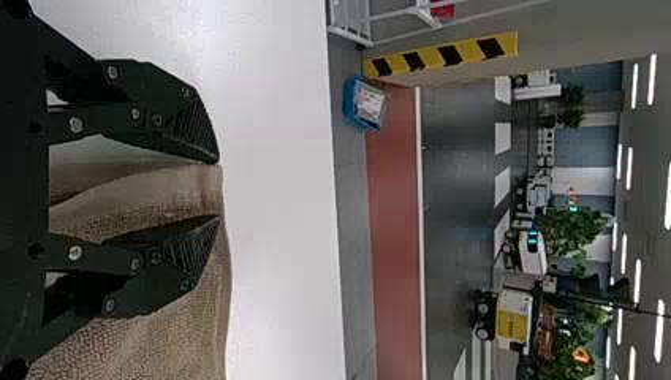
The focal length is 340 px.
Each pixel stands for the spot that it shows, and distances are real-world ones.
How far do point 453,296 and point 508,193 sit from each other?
4.548 metres

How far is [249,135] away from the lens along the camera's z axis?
0.801 ft

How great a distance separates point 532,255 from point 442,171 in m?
4.087

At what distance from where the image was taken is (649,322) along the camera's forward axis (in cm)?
703.1

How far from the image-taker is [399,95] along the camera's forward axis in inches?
97.88

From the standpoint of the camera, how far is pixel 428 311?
10.298ft

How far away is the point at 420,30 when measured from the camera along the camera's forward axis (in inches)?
67.32

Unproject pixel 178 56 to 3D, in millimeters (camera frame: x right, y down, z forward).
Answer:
(-92, -78, 200)

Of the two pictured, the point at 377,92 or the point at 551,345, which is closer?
the point at 377,92

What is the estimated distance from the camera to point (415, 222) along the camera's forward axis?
281.9 cm

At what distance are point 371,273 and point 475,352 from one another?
3.696 meters

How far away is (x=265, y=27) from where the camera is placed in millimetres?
253

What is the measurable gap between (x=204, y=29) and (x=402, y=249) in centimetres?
251.5

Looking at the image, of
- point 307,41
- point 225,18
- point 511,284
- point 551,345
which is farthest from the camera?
point 551,345

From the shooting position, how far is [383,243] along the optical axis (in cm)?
230.1

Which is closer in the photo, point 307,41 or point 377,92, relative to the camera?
point 307,41

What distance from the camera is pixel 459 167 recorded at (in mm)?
3949

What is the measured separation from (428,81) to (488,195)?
3714 mm

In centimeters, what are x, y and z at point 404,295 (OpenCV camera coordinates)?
(53.3, 82.8, 265.4)

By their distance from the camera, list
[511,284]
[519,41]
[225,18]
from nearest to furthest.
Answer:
[225,18], [519,41], [511,284]

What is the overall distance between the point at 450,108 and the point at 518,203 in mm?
6076

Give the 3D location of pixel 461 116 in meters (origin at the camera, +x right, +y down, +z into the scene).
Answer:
(1.462, -0.840, 3.978)

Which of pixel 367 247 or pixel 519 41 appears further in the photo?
pixel 367 247
